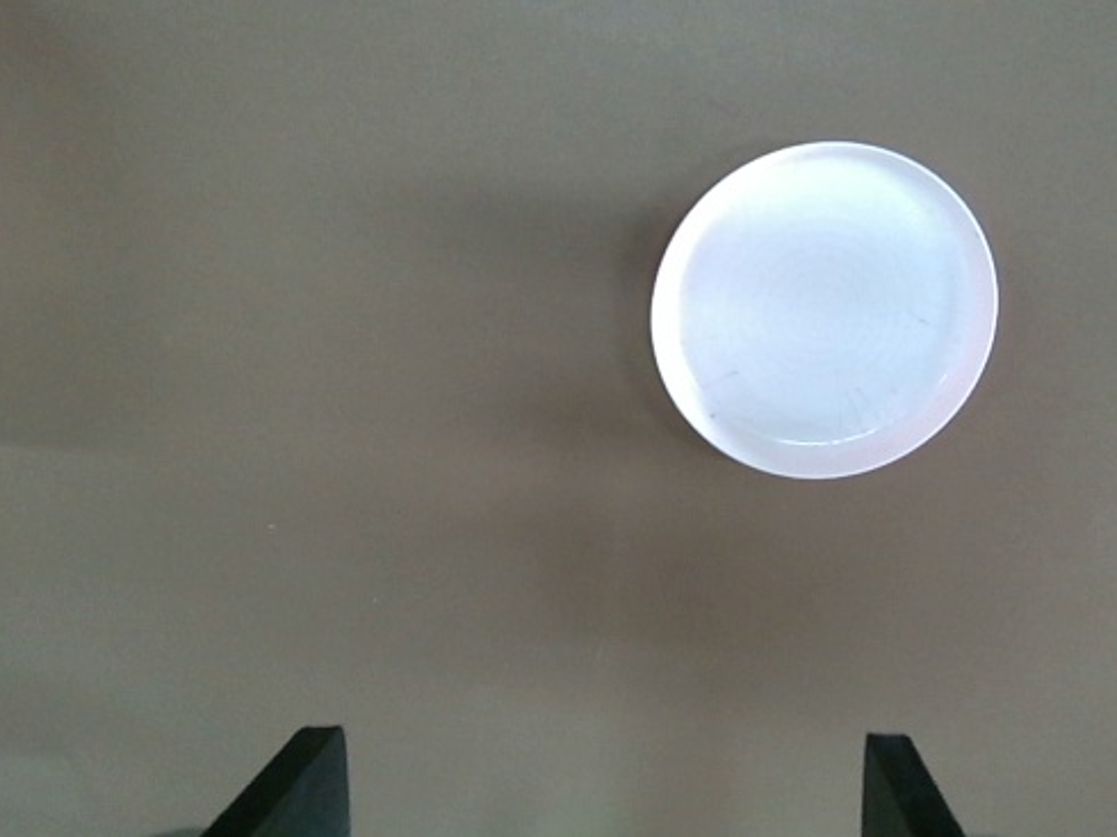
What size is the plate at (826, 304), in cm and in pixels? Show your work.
Actual size ≈ 18.3 cm
Opposite edges: (653, 310), (997, 310)
Size in pixels = 997 − 653 = 344 px
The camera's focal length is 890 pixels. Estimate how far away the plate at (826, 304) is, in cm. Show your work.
Depth = focal length × actual size ÷ size in pixels = 890 × 18.3 ÷ 344 = 47.3 cm
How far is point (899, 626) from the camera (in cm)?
55.8
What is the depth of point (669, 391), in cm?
48.3
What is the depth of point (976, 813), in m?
0.615
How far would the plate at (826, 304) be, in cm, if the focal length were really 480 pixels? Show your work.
Depth = focal length × actual size ÷ size in pixels = 480 × 18.3 ÷ 344 = 25.5 cm
